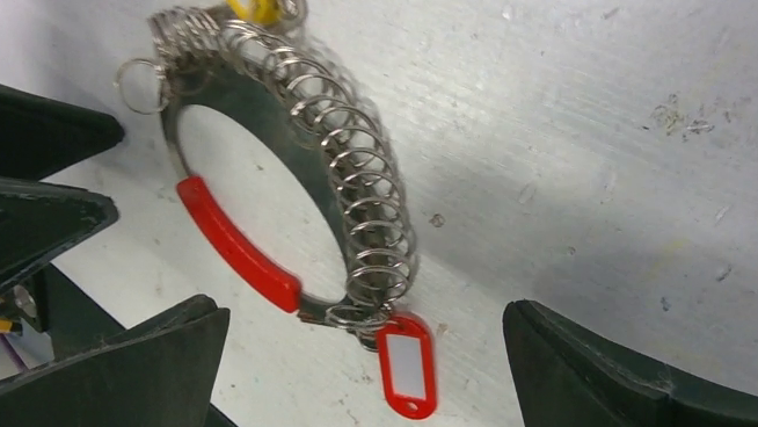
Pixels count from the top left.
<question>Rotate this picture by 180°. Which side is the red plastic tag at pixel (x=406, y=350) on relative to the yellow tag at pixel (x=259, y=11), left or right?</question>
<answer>left</answer>
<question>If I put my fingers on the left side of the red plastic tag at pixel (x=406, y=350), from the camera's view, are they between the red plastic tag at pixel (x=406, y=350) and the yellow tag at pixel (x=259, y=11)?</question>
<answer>yes</answer>
